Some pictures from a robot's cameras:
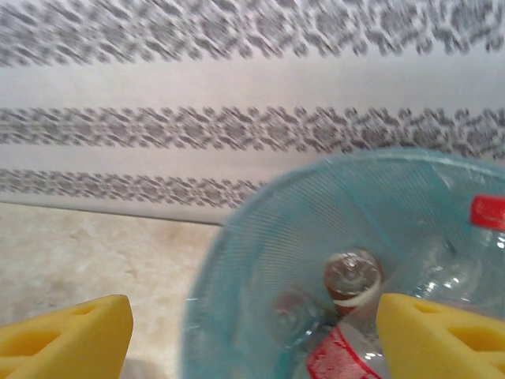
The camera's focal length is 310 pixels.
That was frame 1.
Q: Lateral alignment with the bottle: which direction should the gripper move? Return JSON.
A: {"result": "right"}
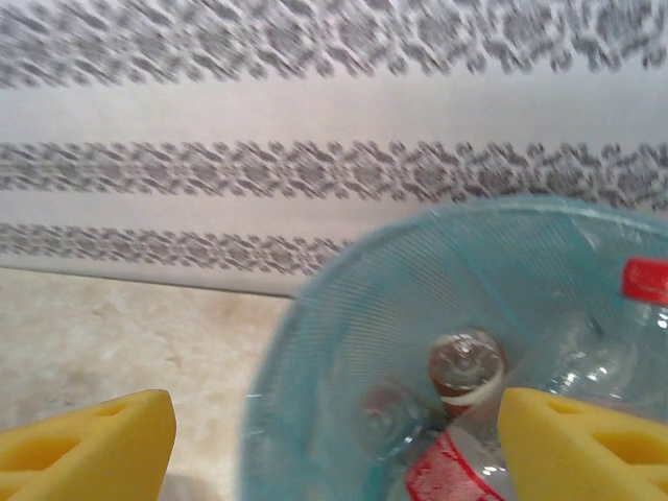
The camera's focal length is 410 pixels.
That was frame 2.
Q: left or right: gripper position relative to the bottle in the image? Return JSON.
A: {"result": "left"}
